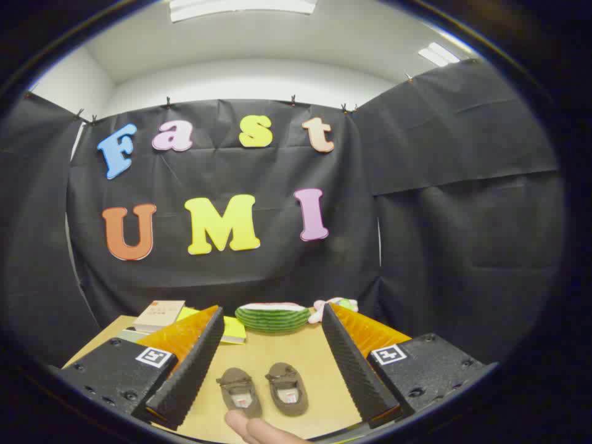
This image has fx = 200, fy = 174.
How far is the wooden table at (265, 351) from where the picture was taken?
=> It's about 58.1cm away.
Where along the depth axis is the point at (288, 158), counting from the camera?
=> Around 111.4cm.
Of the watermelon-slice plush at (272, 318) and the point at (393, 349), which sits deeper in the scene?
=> The watermelon-slice plush at (272, 318) lies farther out.
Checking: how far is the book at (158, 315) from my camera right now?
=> The book at (158, 315) sits about 58.7cm away.
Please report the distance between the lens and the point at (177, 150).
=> The depth is 93.8cm.
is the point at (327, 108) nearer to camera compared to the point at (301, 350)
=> No.
